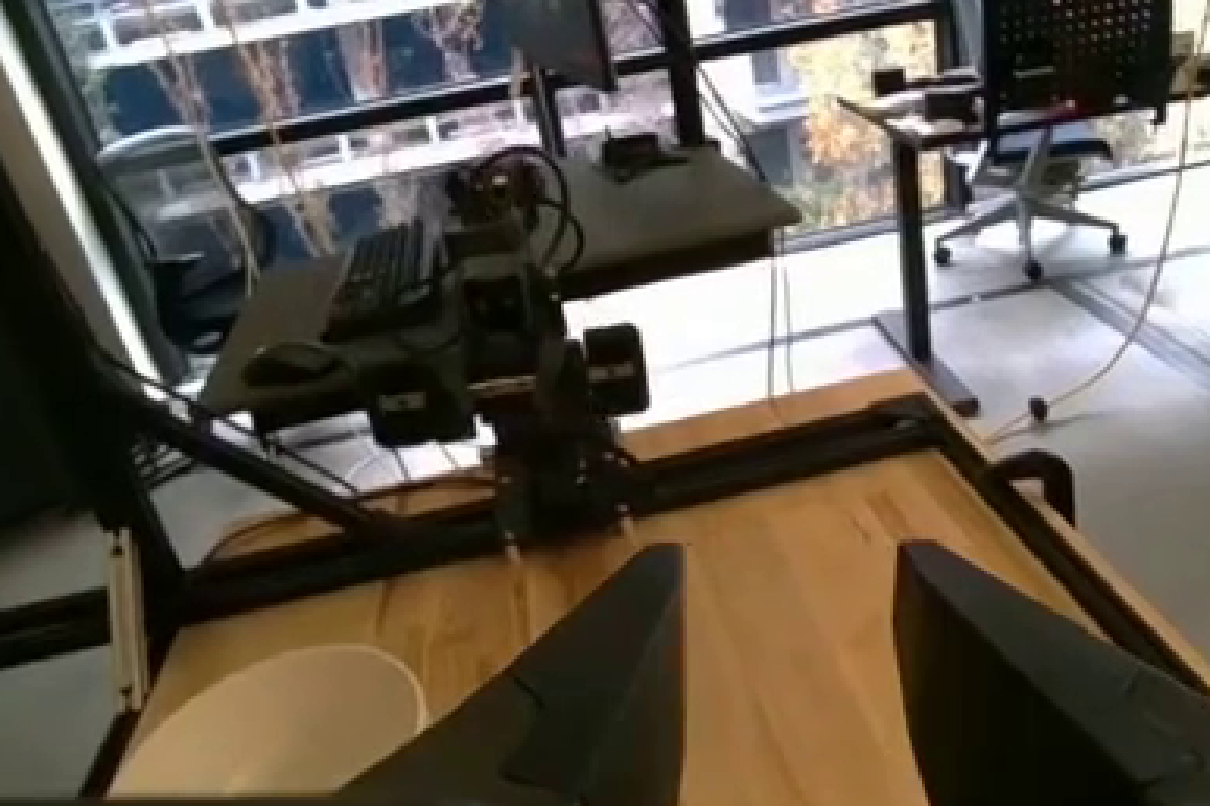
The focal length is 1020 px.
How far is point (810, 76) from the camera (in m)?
4.052
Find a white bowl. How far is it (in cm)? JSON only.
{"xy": [305, 716], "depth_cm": 53.7}
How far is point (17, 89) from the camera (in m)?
3.386
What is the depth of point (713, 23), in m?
3.962
